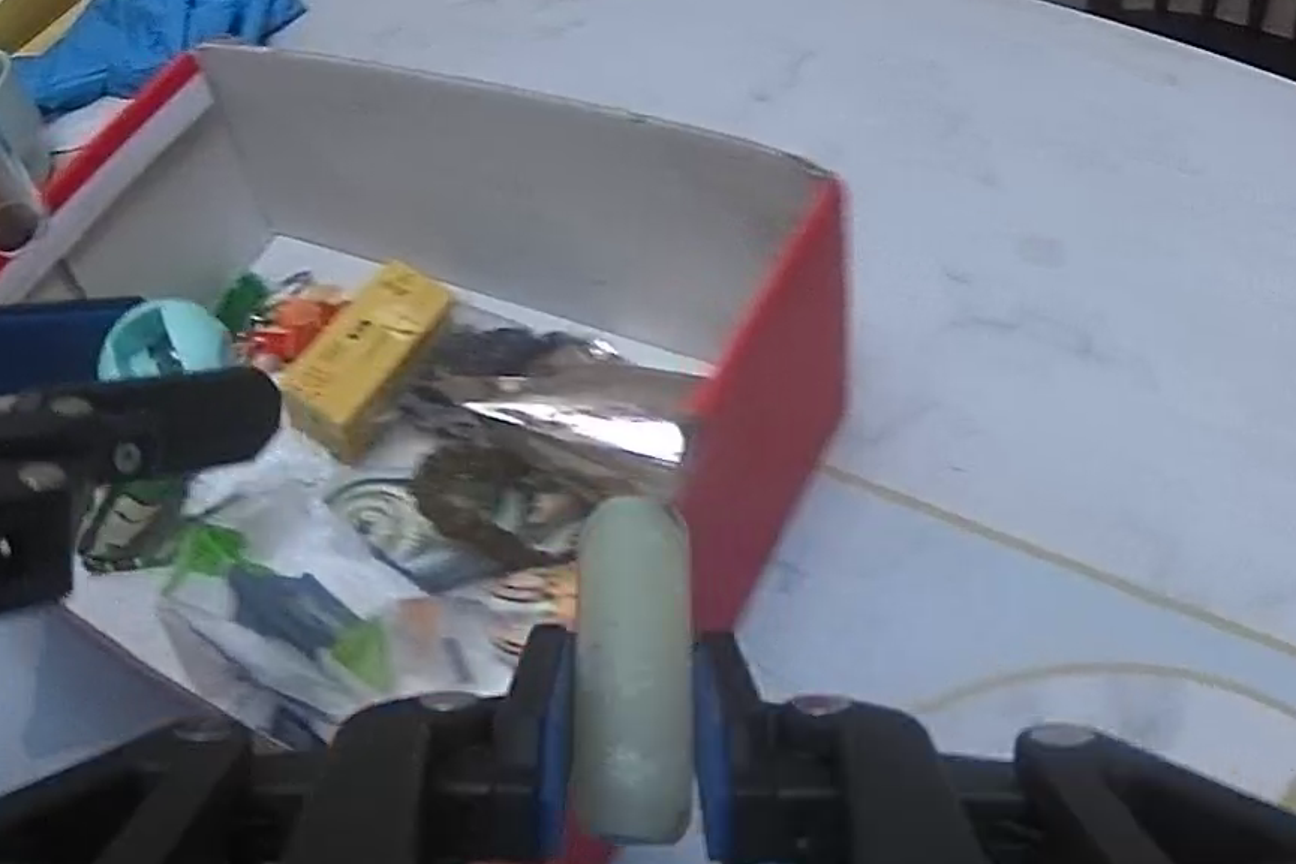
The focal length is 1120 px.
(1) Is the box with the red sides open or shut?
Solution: The box is open at the top.
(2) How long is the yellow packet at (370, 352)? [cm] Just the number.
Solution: 8
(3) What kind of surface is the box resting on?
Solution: It is resting on a whitish surface with faint grey marks and some tan lines.
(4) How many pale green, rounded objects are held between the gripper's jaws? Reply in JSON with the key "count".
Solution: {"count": 1}
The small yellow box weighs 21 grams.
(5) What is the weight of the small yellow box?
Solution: The small yellow box weighs 21 grams.
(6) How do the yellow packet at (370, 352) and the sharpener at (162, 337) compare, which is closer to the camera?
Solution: sharpener
